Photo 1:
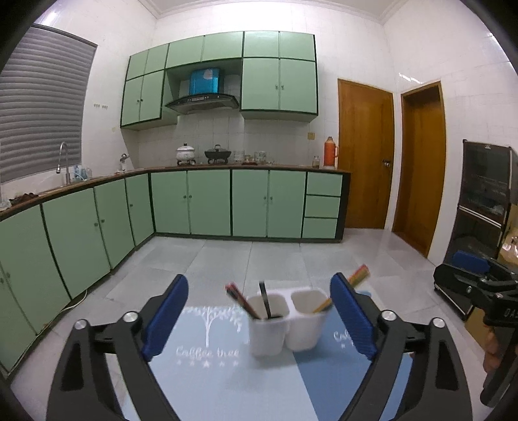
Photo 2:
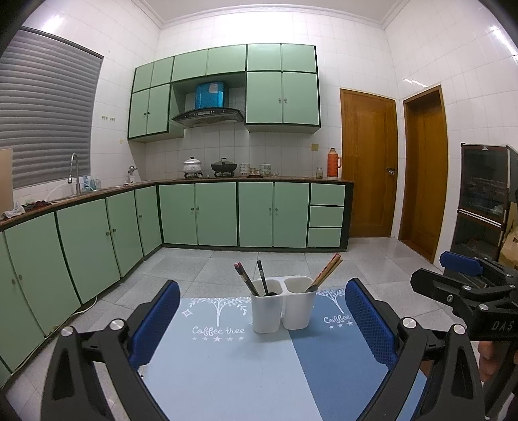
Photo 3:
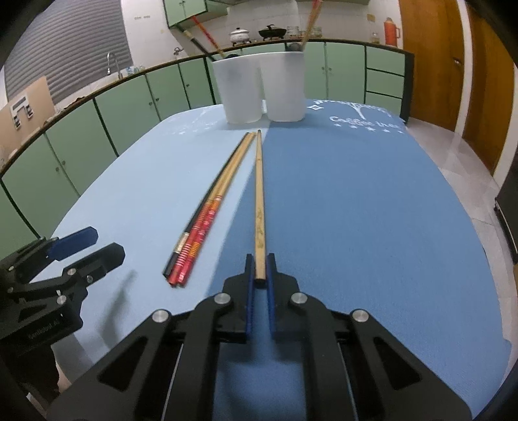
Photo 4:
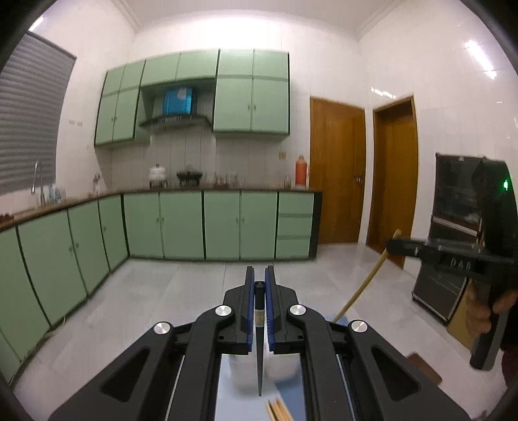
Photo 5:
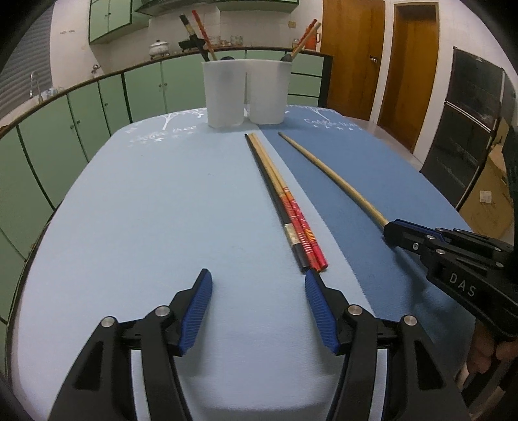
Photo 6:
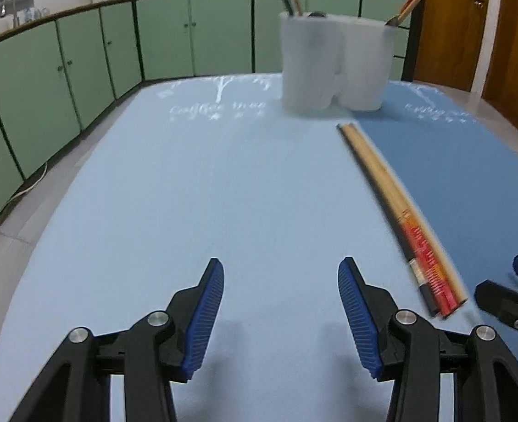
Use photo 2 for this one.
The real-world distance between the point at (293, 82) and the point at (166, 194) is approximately 185.9 centimeters.
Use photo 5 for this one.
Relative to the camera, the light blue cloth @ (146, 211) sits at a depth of 16.9 centimeters.
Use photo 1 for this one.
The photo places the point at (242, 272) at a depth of 154.9 centimeters.
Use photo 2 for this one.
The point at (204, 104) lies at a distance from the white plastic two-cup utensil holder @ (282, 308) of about 237.3 centimeters.
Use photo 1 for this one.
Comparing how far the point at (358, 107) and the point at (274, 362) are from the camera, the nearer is the point at (274, 362).
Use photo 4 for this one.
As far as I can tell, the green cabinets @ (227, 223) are 195.6 centimeters from the camera.
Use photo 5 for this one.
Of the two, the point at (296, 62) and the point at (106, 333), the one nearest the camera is the point at (106, 333).
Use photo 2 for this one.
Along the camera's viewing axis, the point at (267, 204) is 209.3 centimeters out.
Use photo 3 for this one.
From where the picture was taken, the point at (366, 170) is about 19.1 centimeters away.
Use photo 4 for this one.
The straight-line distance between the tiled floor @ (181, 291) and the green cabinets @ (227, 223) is 80.2 centimeters.
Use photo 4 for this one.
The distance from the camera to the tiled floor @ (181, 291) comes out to 146.4 centimeters.
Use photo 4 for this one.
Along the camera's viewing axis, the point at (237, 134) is 200.9 centimeters out.
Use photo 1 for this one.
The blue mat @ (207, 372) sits 28.2 centimeters from the camera.
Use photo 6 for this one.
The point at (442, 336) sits 6.9 centimeters from the camera.
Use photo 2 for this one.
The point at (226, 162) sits 225.7 centimeters from the camera.
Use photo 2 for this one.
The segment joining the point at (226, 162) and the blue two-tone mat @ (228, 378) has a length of 216.4 centimeters.
